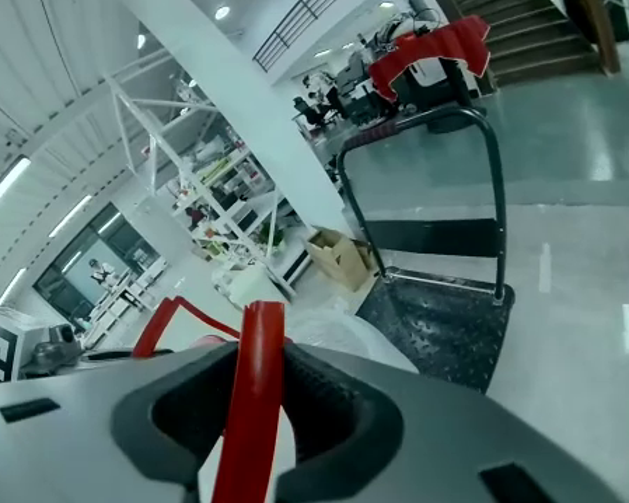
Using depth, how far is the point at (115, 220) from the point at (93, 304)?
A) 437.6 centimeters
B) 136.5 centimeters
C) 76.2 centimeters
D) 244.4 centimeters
D
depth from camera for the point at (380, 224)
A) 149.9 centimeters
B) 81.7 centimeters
B
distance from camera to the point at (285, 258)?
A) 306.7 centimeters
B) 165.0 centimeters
B
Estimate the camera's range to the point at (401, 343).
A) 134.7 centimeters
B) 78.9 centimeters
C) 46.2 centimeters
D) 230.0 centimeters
B
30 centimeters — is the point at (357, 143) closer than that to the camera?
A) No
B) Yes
A
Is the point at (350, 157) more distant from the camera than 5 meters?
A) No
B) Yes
A
